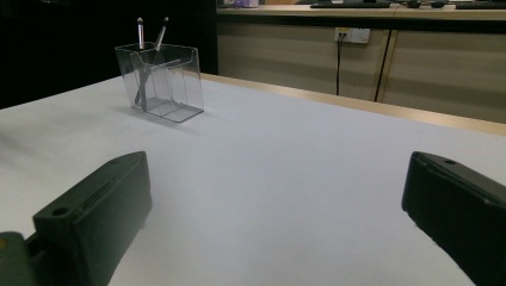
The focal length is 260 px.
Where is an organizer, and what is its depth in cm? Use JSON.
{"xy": [173, 84], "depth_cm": 36.6}
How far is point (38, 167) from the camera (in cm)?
30.3
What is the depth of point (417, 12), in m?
1.153
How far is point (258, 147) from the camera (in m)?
0.329
